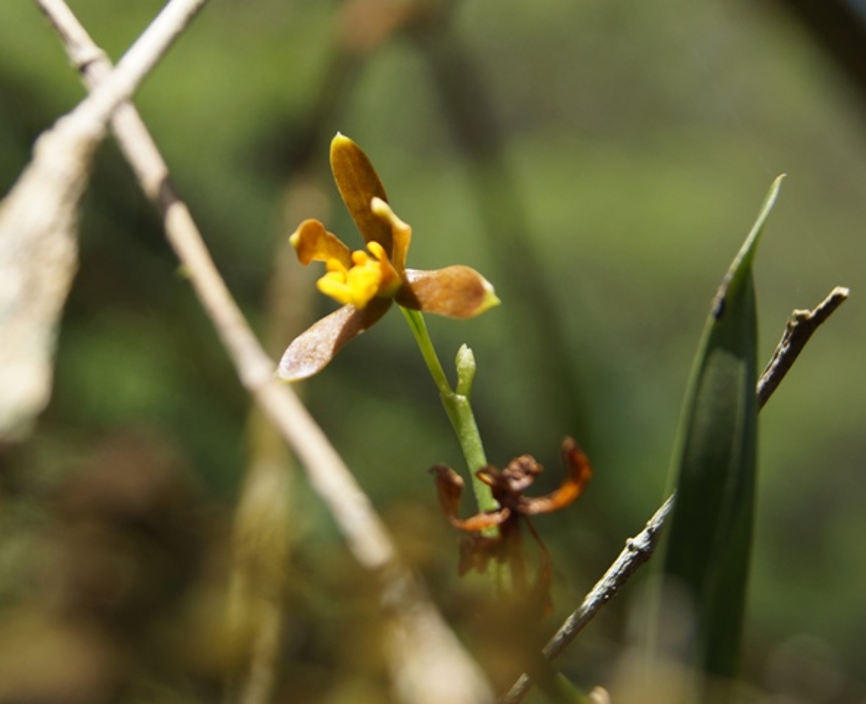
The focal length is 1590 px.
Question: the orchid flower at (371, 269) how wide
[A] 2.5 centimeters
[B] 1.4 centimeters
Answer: [A] 2.5 centimeters

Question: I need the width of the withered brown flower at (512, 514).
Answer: 1.9 centimeters.

